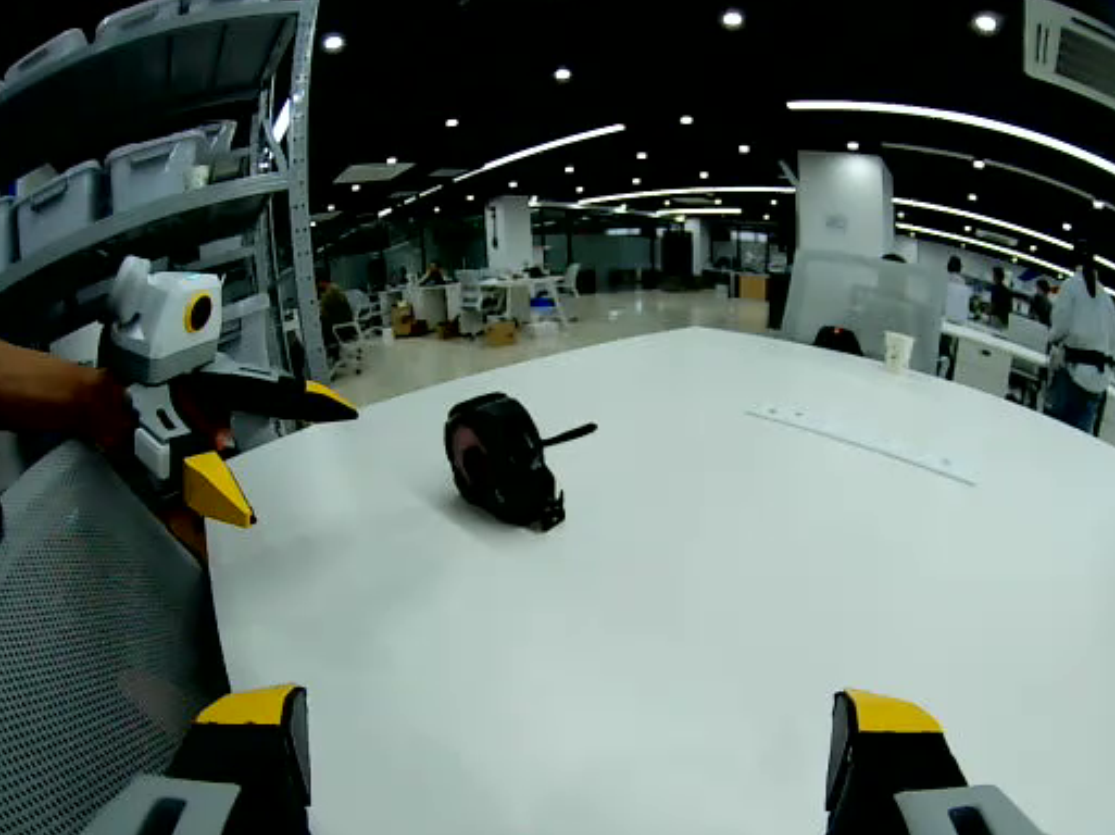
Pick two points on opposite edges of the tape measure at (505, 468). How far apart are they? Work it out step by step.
Physical span ≈ 8.5 cm
Edges: (489, 515), (525, 410)
Apparent span = √((525 - 489)² + (515 - 410)²) = 111 px
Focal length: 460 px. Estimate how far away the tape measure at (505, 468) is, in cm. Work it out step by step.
Distance from the camera = focal length · physical span / apparent span = 460 · 8.5 / 111 = 35.2 cm
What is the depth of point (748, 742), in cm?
16.6
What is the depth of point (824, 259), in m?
1.064
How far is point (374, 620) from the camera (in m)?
0.249
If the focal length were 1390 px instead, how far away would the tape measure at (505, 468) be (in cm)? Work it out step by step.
Distance from the camera = focal length · physical span / apparent span = 1390 · 8.5 / 111 = 106.4 cm
